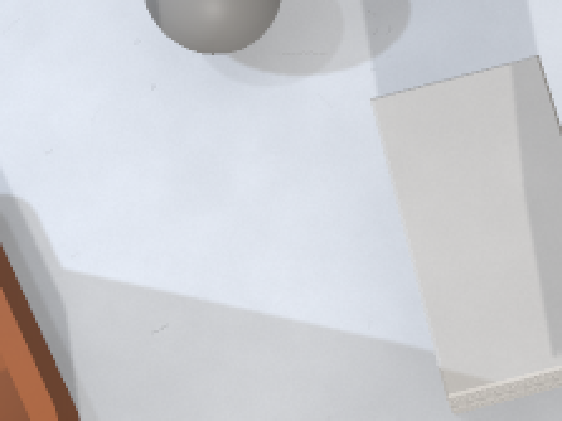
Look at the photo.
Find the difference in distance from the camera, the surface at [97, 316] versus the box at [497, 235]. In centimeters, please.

7.4 cm.

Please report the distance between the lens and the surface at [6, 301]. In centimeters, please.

27.6 cm.

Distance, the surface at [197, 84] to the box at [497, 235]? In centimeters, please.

12.3 cm.

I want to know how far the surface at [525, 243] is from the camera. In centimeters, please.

20.9 cm.

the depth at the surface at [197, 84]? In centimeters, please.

29.9 cm.

